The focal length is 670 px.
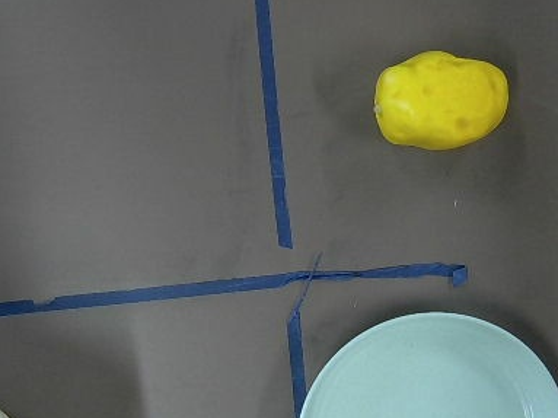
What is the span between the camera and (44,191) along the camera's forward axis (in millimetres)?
493

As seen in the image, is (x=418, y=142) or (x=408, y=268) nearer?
(x=418, y=142)

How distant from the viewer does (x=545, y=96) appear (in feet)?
1.649

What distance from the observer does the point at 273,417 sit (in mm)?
501

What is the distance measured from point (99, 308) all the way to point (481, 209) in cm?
29.3

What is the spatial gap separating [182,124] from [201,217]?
6.9cm

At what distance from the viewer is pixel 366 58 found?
498 mm

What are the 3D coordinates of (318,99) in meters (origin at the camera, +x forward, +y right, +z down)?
(0.498, 0.029, -0.080)

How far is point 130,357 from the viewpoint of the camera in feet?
1.631

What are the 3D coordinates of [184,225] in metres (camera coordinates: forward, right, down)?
(0.497, -0.070, 0.012)

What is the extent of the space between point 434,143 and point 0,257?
322 mm

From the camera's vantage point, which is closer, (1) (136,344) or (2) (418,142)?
(2) (418,142)

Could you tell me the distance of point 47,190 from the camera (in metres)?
0.493

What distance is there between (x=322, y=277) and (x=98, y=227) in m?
0.170

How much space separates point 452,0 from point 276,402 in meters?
0.324

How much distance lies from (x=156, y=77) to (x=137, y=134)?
4.3 centimetres

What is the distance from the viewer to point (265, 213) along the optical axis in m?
0.498

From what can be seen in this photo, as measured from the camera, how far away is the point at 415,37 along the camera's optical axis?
499mm

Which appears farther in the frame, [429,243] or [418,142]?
[429,243]

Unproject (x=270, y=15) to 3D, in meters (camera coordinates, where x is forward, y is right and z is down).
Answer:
(0.495, -0.006, -0.140)

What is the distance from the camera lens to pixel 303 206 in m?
0.499
